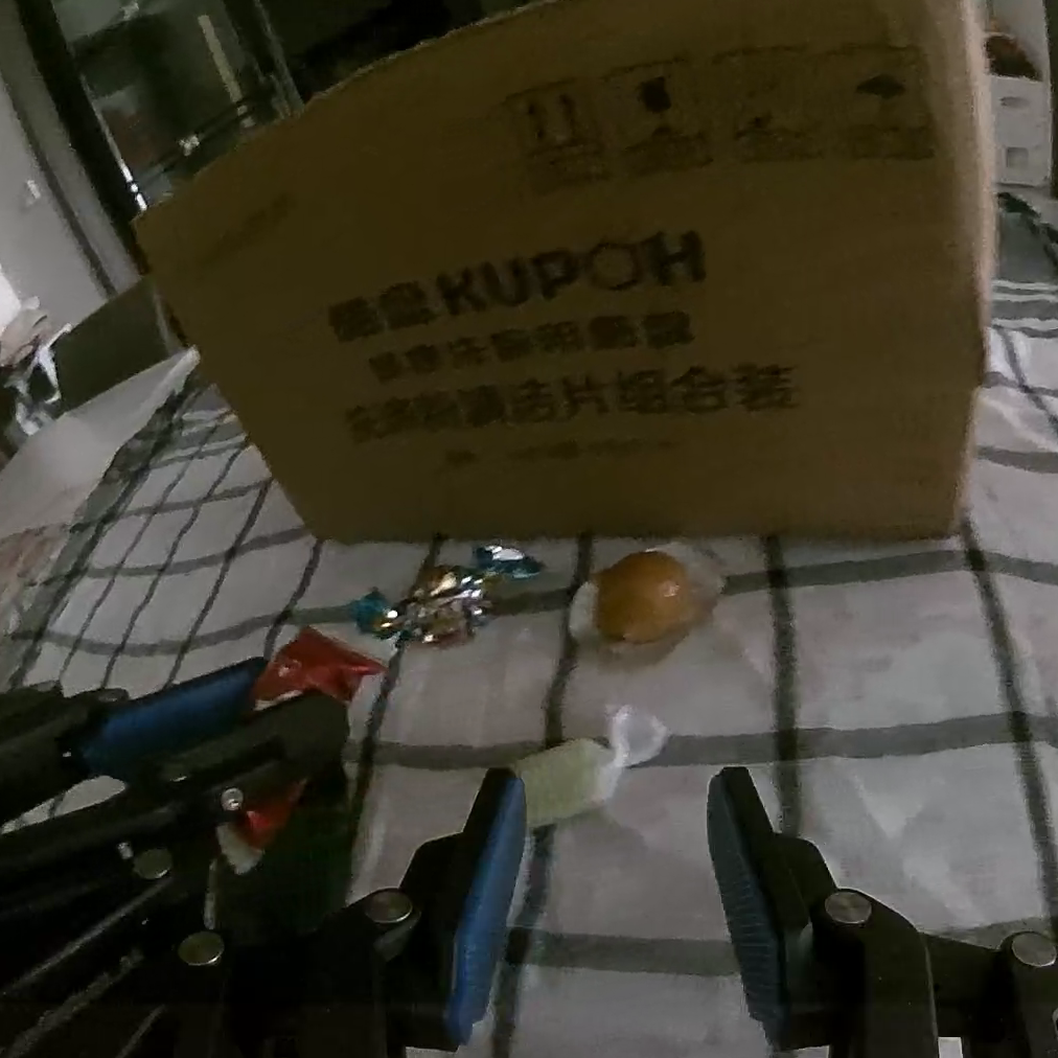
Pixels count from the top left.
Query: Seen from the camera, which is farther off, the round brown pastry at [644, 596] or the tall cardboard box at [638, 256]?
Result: The round brown pastry, by depth.
